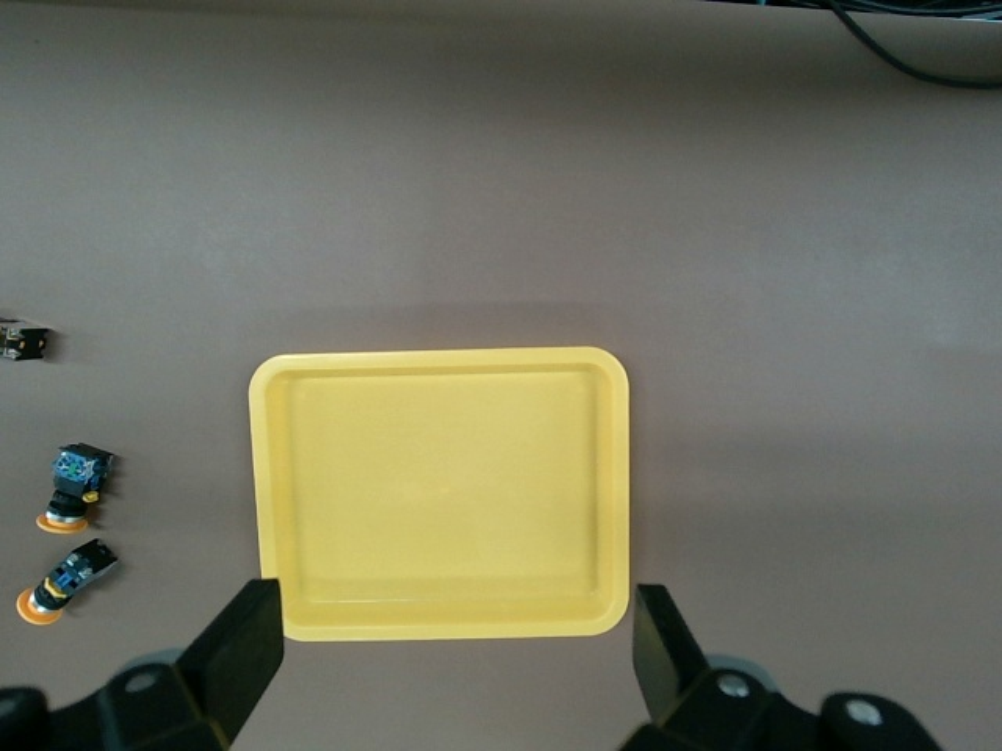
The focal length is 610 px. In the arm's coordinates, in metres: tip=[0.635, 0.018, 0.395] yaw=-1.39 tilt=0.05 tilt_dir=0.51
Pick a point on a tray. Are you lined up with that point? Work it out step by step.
Tray: pixel (443, 492)
Where the gripper would land: (496, 414)
Error right in the image ≈ -0.050 m
Error up in the image ≈ -0.072 m
Image right, in the arm's axes = (cos(yaw), sin(yaw)) = (cos(-1.39), sin(-1.39)) = (0.180, -0.984)
Image up, in the arm's axes = (-sin(yaw), cos(yaw)) = (0.984, 0.180)
Move = error right * image right + error up * image up = -0.050 * (0.180, -0.984) + (-0.072) * (0.984, 0.180) = (-0.080, 0.036) m
Target = tip + move = (0.635, 0.018) + (-0.080, 0.036) = (0.555, 0.054) m
Distance to move = sqrt((-0.080)^2 + 0.036^2) = 0.088 m
Lined up (within 0.02 m)? 0.088 >= 0.02, so no
